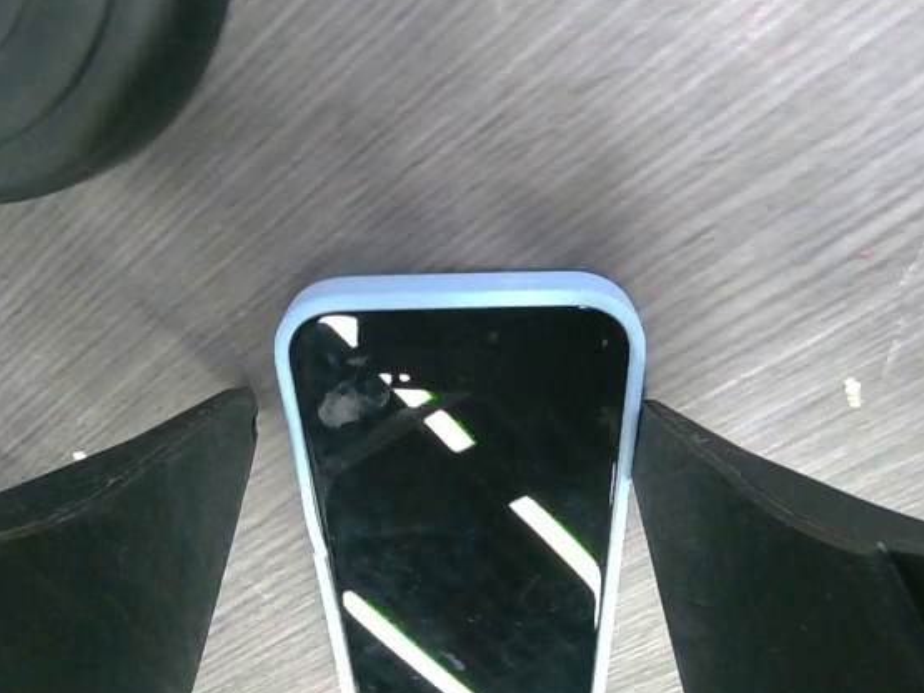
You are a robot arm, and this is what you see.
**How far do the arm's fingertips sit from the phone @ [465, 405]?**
1.4 cm

